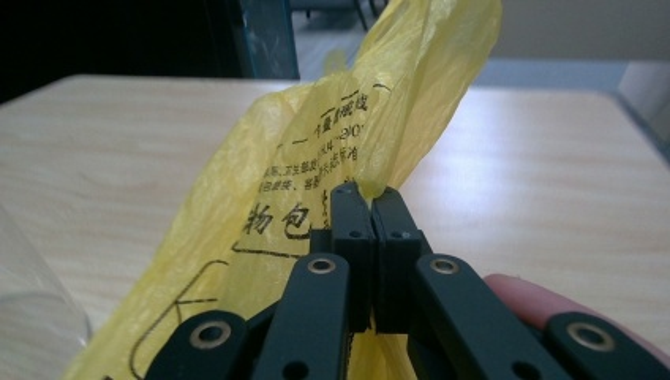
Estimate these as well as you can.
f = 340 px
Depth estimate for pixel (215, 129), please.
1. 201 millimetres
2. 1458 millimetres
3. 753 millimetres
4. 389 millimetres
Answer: 4.
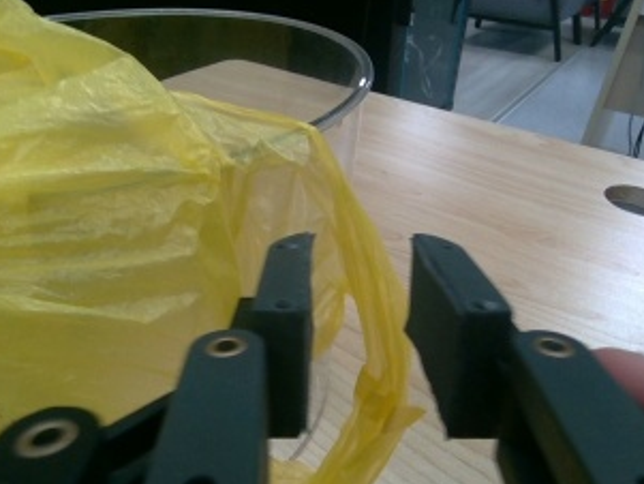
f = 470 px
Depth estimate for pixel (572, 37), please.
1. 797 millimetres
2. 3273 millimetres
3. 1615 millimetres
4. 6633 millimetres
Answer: 2.
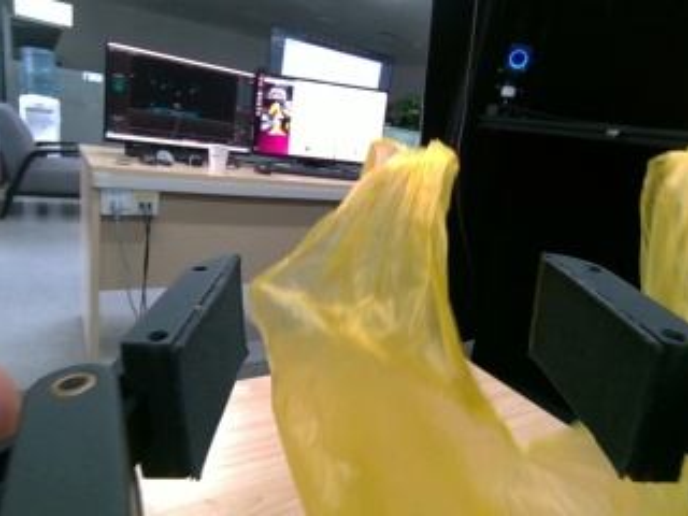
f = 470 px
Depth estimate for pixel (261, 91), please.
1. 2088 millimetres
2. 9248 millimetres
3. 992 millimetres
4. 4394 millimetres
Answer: 1.
